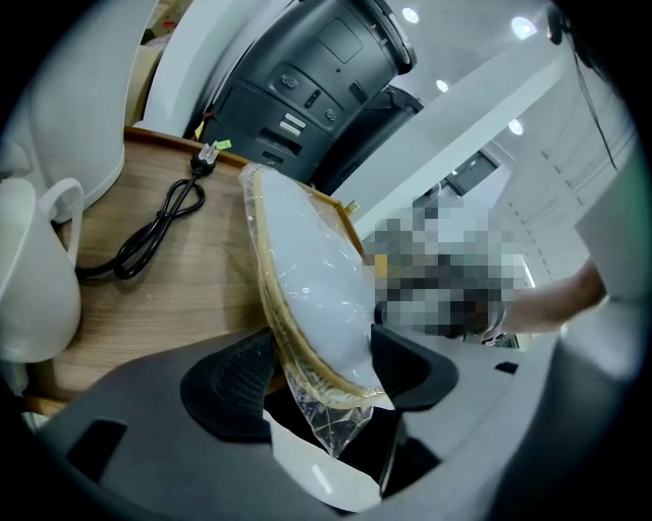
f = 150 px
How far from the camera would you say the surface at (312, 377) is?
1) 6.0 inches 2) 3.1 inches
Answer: 2
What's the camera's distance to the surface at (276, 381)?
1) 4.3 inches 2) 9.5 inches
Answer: 1
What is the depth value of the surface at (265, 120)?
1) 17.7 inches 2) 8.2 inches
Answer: 1
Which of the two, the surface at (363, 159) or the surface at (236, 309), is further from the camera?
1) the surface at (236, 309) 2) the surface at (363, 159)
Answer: 2
